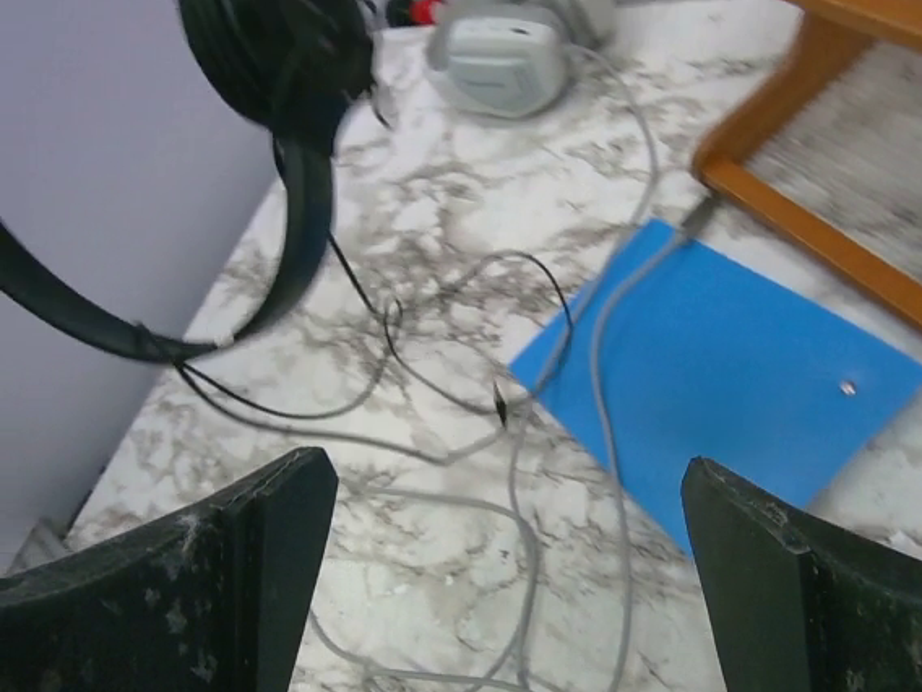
Measured at the fingertips, my distance to the black headphones is 168 mm.
The remaining forward travel before the fingers are even with the blue folder is 178 mm.
The sideways correction needed to align the end effector with the blue folder is 133 mm to the right.
